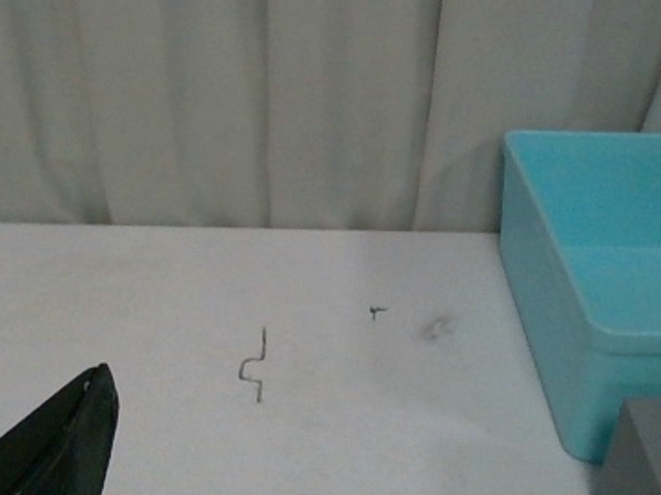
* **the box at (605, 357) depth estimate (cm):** 36.1
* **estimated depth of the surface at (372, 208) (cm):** 60.2
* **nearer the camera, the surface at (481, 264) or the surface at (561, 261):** surface at (561, 261)
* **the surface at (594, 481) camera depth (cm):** 40.3
